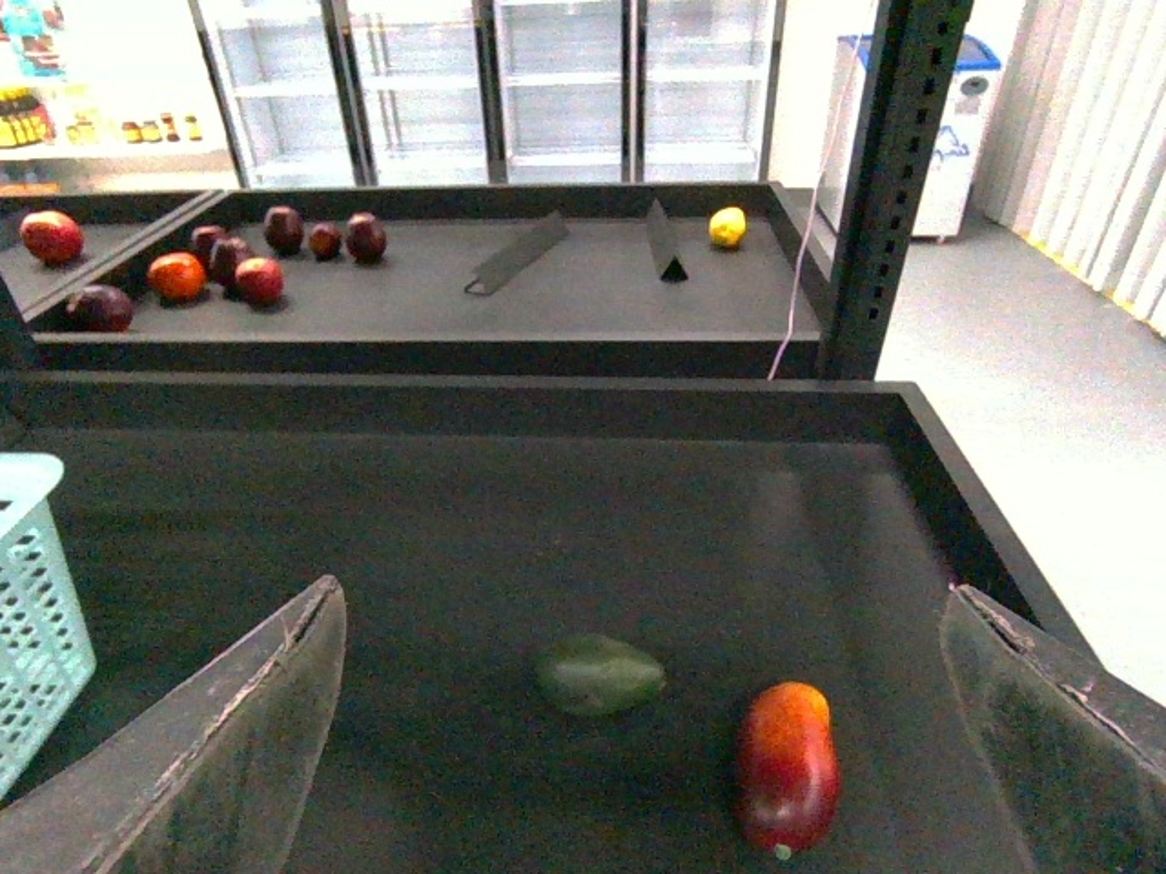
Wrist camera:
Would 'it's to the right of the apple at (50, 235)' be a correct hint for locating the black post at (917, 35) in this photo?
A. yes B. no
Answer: A.
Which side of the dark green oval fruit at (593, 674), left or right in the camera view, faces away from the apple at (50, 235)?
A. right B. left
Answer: A.
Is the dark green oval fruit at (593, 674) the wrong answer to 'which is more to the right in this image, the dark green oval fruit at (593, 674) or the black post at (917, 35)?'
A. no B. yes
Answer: B.
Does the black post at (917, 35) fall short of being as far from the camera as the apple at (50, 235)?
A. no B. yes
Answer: B.
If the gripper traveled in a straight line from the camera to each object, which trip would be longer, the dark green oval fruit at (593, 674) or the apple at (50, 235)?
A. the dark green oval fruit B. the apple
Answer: B.
